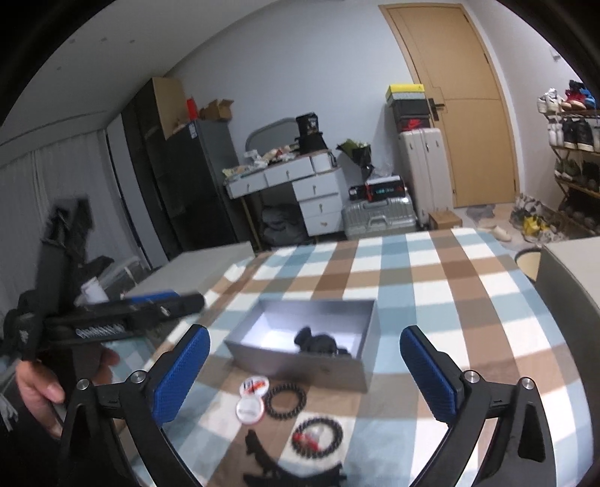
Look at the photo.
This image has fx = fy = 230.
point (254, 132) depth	1.96 m
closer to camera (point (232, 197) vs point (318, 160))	Point (318, 160)
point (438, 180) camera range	1.31 m
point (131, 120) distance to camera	1.83 m
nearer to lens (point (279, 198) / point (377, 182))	Point (377, 182)
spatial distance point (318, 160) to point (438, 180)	0.87 m
